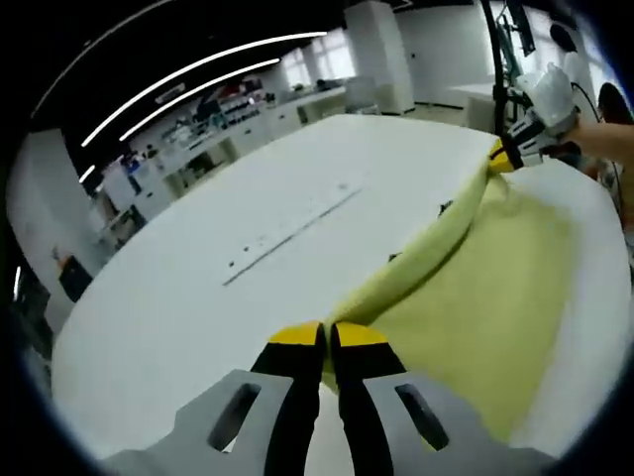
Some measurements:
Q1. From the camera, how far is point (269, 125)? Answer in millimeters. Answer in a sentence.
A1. Looking through the camera, point (269, 125) is about 1957 mm away.

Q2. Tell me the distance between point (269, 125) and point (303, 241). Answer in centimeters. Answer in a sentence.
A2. Going straight from point (269, 125) to point (303, 241) covers 209.3 cm.

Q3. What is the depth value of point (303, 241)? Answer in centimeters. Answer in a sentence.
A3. Point (303, 241) sits 29.0 cm from the camera.

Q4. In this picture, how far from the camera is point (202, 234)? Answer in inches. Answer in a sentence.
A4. The depth of point (202, 234) is 15.3 in.

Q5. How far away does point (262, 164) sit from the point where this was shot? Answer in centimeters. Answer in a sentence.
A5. The estimated depth of point (262, 164) from the camera is 60.6 cm.

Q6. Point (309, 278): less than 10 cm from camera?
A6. No

